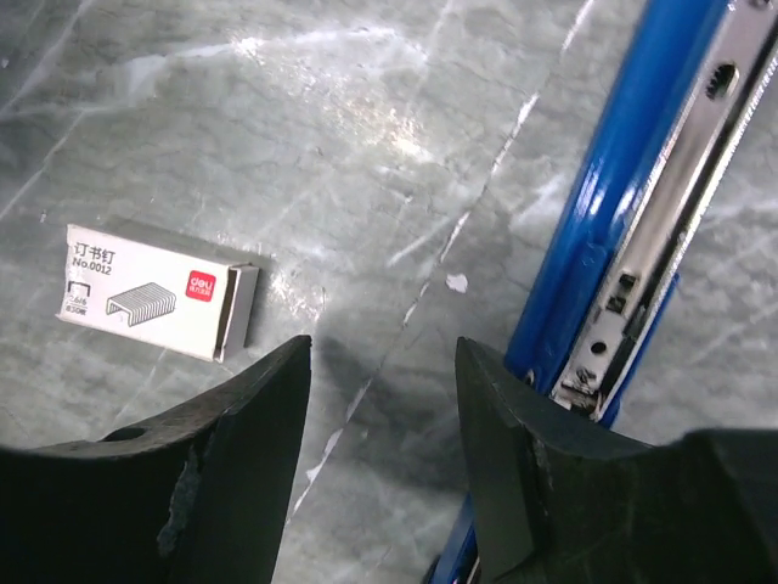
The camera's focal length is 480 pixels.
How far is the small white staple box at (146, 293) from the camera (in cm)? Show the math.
Physical size ≈ 5.7 cm
Edge pixels: (66, 276), (248, 316)
Size in pixels = √((248 − 66)² + (316 − 276)²) = 186 px
Depth = focal length × physical size / size in pixels = 480 × 5.7 / 186 = 14.7 cm
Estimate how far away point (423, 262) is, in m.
0.15
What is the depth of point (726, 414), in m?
0.15
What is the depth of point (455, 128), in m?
0.15
